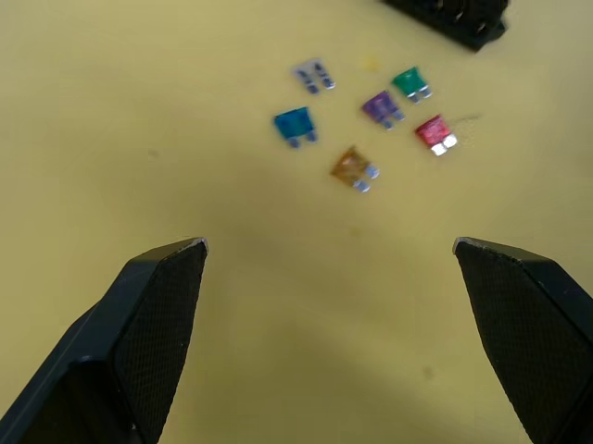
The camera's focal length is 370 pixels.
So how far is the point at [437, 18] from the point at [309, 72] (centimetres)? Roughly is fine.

about 9 cm

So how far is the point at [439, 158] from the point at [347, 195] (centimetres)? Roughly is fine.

about 6 cm

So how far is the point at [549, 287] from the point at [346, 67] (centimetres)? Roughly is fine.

about 18 cm

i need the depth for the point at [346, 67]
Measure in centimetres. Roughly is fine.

about 21 cm

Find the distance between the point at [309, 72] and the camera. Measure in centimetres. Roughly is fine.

about 20 cm

